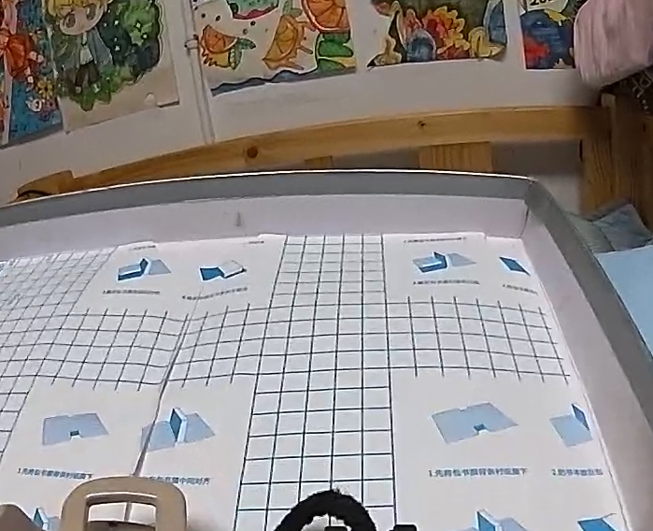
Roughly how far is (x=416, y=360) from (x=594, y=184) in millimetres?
812

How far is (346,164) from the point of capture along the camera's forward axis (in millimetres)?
959

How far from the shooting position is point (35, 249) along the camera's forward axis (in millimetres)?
315

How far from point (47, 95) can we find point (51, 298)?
95.7cm

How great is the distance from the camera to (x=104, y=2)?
3.159ft

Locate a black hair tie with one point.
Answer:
[318,509]

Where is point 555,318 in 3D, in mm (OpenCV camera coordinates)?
(97, 20, 232)

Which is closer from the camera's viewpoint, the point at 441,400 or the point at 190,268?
the point at 441,400

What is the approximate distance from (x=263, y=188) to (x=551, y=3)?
2.630 feet

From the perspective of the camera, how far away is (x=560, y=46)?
87.9 cm

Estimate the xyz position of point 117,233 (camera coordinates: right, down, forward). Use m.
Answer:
(-0.116, -0.022, 0.309)

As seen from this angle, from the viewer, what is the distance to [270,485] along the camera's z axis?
0.555 feet

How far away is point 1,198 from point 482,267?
3.899ft

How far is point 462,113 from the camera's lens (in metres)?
0.913

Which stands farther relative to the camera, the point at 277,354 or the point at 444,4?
the point at 444,4

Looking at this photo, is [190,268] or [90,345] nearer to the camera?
[90,345]

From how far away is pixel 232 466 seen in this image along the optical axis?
0.578 ft

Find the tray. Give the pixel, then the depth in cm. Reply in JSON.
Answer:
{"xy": [603, 345], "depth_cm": 19.3}

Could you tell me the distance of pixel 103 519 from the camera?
0.157 meters
